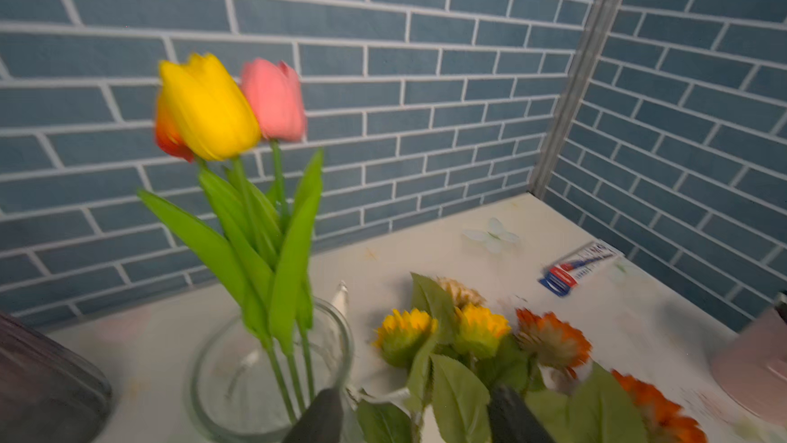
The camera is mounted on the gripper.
Find the distance between the pink tulip @ (270,83) and the camera. In m, please. No need to be exact.
0.16 meters
The orange tulip @ (168,137) — how far ahead of the fingertips along the approach axis? In m, please. No need to be exact.
0.09 meters
Please report the up or down distance, in the wrist camera image, between the gripper's pointing line and the orange tulip @ (168,137). In m, please. No need to be exact.
0.05 meters up
Homework: given the wrist camera view, must the robot's hand move up or down to point directly at the pink tulip @ (270,83)?
Up
How far to the side of the end effector does the pink tulip @ (270,83) lie? In m, please. No need to be exact.
0.08 meters to the left
